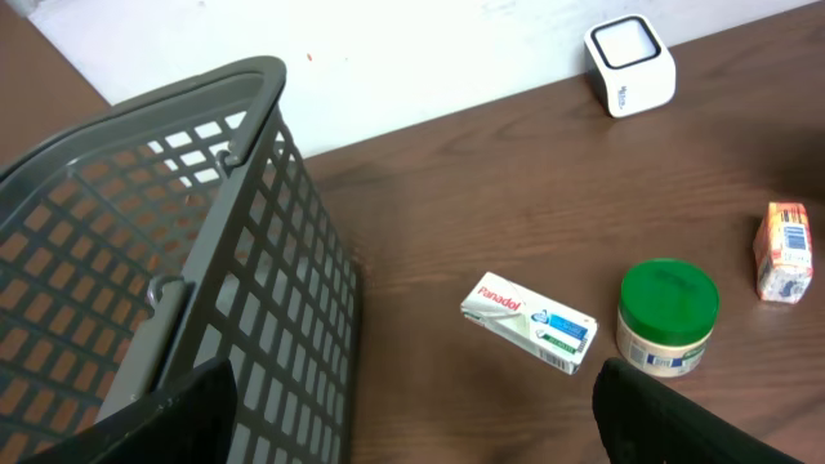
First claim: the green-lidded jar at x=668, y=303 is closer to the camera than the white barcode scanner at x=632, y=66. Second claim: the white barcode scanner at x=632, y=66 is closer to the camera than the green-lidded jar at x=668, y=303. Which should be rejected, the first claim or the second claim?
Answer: the second claim
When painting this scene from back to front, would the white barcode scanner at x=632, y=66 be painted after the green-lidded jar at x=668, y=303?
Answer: no
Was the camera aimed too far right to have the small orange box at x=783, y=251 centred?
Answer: no
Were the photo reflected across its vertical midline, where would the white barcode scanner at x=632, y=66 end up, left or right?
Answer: left
